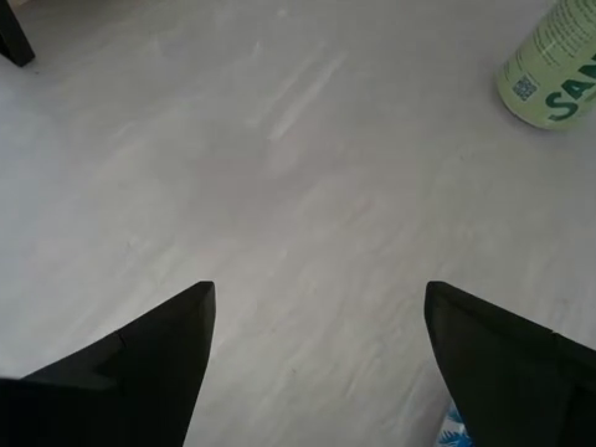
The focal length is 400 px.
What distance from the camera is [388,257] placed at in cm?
22.3

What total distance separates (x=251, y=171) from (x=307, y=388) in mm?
118

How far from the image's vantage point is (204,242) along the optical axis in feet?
0.673

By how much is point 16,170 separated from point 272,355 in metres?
0.161

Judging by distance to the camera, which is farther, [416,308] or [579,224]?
[579,224]

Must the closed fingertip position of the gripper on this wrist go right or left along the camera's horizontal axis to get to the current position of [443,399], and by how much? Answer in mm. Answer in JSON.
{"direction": "right", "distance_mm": 66}

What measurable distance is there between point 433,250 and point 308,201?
77 millimetres

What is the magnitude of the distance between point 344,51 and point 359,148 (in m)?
0.082

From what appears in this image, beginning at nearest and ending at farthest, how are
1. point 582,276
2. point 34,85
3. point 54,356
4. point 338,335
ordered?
point 54,356 < point 338,335 < point 34,85 < point 582,276

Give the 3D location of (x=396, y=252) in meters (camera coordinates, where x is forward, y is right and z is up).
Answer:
(0.226, 0.055, -0.016)

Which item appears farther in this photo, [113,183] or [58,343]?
[113,183]

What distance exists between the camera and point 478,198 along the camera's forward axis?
0.835 ft

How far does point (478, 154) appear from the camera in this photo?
0.270 meters

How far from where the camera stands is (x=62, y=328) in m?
0.174

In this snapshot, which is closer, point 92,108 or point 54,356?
point 54,356

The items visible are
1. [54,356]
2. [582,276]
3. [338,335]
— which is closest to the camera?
[54,356]

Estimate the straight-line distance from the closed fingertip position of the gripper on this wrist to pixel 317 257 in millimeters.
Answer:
105

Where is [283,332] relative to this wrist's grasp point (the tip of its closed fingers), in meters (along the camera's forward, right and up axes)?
(0.085, -0.012, -0.033)

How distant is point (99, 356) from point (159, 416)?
0.64 inches

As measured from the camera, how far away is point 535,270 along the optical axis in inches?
9.49

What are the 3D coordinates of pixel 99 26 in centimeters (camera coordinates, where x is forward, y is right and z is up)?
(24.9, -12.6, 12.5)

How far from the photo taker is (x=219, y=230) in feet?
0.687

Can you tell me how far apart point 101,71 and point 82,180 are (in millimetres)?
75

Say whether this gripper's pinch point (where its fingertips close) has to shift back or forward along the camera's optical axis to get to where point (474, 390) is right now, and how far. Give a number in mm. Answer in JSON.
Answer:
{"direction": "back", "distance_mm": 26}

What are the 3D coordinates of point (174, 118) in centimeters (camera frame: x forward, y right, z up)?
(23.2, -7.3, 6.1)

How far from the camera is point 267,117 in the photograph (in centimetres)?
24.7

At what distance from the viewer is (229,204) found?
0.217 m
